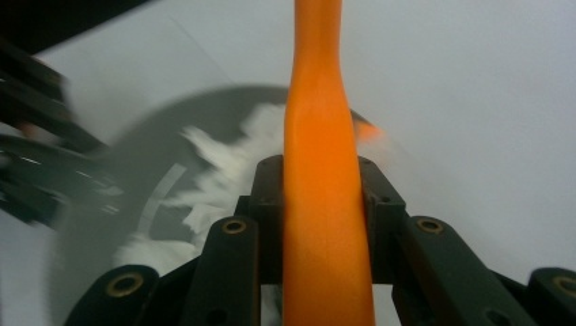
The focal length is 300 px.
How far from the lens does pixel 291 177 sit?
0.287 feet

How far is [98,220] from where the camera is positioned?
187mm

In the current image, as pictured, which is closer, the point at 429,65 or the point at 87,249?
the point at 87,249

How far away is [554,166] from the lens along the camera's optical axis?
0.545 feet

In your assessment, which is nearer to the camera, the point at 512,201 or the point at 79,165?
the point at 512,201

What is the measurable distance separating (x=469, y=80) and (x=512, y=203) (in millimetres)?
91

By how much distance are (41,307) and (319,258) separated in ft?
0.60

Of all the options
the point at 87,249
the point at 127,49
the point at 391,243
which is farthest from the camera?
the point at 127,49

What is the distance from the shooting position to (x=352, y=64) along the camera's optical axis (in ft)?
0.75

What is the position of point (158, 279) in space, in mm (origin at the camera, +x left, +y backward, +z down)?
(26, -60, 24)

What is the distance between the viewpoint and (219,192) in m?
0.19

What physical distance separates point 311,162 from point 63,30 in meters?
0.36

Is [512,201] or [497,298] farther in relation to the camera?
[512,201]

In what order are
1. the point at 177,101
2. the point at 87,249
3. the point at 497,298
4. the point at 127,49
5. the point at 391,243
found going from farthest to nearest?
the point at 127,49, the point at 177,101, the point at 87,249, the point at 391,243, the point at 497,298

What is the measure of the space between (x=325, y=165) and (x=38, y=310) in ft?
0.62

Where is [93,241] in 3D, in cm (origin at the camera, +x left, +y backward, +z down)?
(12.0, -18.1, 4.9)

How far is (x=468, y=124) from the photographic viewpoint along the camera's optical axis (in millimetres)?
188

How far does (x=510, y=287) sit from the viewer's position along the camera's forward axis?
0.200 feet

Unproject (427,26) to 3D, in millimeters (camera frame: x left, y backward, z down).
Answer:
(-114, -238, -111)

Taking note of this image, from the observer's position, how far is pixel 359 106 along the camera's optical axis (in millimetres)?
208

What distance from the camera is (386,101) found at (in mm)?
207

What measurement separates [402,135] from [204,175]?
13.2 cm

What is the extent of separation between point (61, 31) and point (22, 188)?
23.9cm
